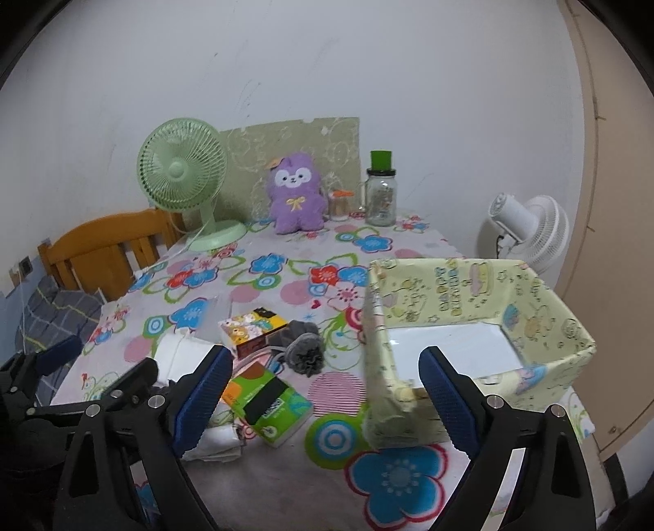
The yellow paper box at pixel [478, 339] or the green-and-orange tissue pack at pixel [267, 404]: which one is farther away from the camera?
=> The farther one is the yellow paper box.
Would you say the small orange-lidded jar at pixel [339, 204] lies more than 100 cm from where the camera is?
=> no
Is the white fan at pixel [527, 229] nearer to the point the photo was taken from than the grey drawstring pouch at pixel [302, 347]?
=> no
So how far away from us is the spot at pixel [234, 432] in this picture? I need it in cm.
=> Roughly 17.7 cm.
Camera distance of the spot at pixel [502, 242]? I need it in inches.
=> It's 25.0 in away.
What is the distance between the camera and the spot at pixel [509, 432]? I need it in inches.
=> 1.9 in, roughly.
